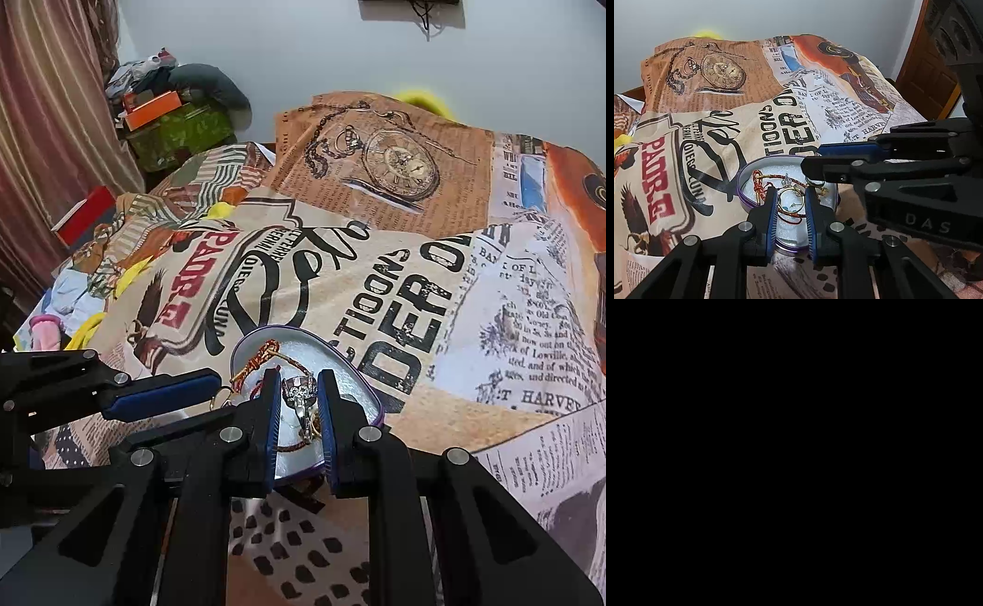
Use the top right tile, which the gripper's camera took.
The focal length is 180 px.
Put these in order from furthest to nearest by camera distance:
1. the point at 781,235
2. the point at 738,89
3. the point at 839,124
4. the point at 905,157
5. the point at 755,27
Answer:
the point at 755,27, the point at 738,89, the point at 839,124, the point at 781,235, the point at 905,157

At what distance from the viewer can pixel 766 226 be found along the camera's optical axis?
83 millimetres

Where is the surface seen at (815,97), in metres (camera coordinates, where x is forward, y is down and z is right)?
(0.335, -0.099, 0.033)

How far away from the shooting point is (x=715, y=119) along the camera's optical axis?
0.952 feet

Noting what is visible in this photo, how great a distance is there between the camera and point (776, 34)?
3.793ft

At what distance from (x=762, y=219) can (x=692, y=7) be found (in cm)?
133.5

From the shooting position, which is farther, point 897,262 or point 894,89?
point 894,89

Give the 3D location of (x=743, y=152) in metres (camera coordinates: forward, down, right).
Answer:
(0.217, 0.004, -0.068)

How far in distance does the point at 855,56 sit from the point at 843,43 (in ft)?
3.42

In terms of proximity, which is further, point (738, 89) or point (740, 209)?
point (738, 89)

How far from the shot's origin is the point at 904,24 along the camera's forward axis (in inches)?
55.98

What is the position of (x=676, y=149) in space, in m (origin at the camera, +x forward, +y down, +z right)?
(0.189, 0.001, -0.152)

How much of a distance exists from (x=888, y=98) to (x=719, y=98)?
436 millimetres

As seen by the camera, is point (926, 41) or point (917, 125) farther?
point (926, 41)

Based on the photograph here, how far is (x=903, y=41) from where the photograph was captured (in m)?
1.60

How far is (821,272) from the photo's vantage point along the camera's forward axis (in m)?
0.14

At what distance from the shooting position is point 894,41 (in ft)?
5.17

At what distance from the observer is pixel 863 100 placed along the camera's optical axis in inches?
15.30

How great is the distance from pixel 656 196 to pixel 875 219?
199 millimetres

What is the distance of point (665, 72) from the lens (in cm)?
31.6

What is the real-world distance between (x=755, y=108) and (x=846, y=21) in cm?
147.0

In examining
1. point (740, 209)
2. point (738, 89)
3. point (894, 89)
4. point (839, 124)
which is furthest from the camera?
point (894, 89)

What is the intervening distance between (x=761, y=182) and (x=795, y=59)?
0.55 m
